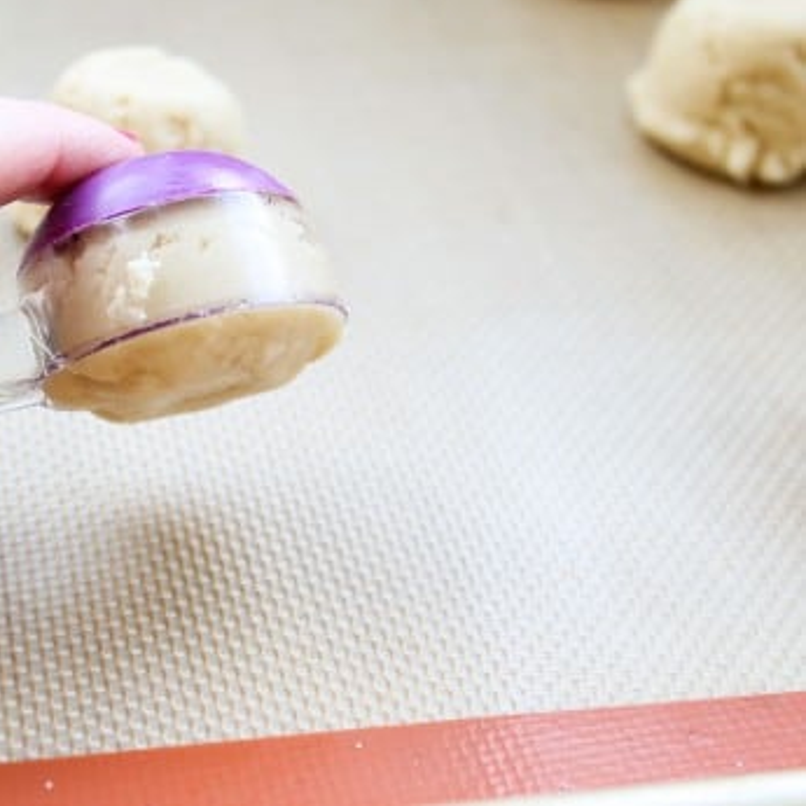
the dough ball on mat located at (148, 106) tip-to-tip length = 4.0 centimetres.
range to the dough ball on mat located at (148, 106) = 36.7 centimetres.
